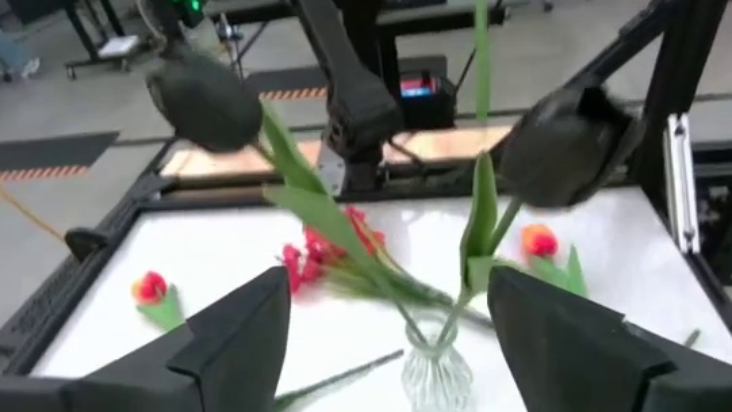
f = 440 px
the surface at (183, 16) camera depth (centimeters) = 435.5
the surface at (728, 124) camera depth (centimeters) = 208.2
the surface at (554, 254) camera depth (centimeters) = 50.0
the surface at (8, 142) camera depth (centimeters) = 312.0
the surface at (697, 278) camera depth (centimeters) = 45.8
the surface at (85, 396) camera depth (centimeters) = 3.6
